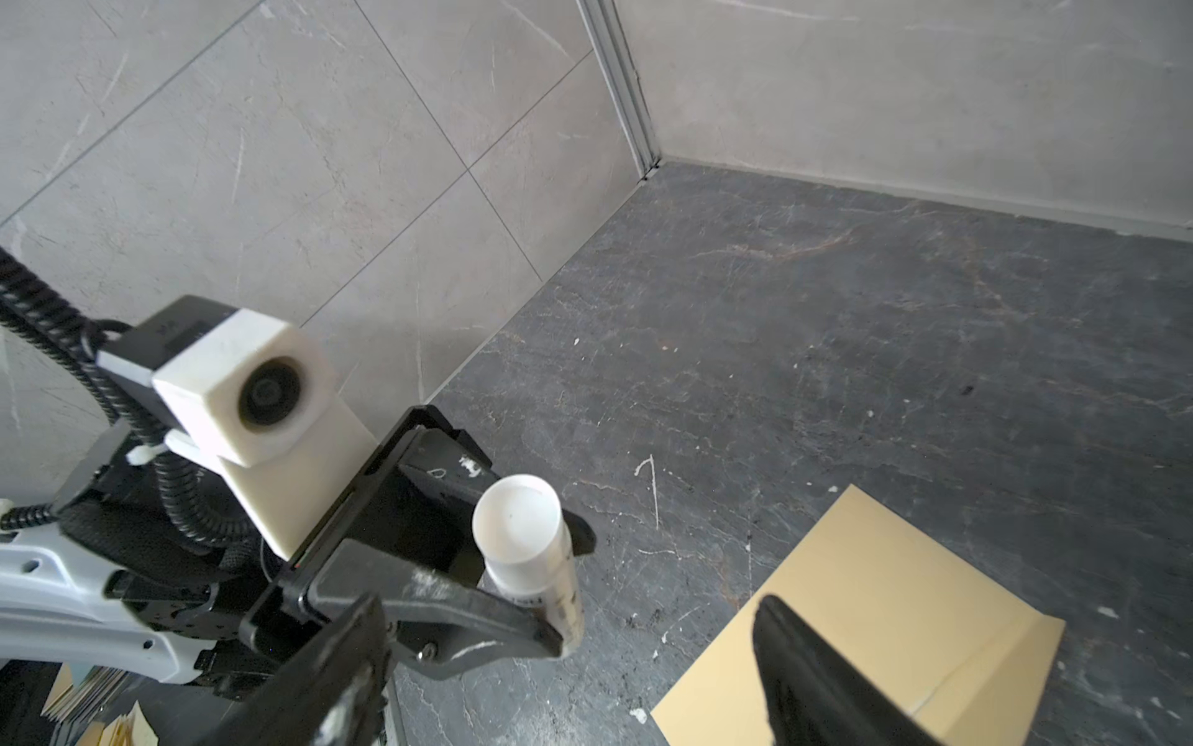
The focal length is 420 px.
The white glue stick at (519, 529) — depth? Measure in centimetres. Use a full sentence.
Relative to the camera, the white glue stick at (519, 529) sits at a depth of 11.1 centimetres.

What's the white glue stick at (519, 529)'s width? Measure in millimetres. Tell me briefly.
The white glue stick at (519, 529) measures 23 millimetres across.

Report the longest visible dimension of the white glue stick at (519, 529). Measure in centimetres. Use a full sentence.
The real-world length of the white glue stick at (519, 529) comes to approximately 4.5 centimetres.

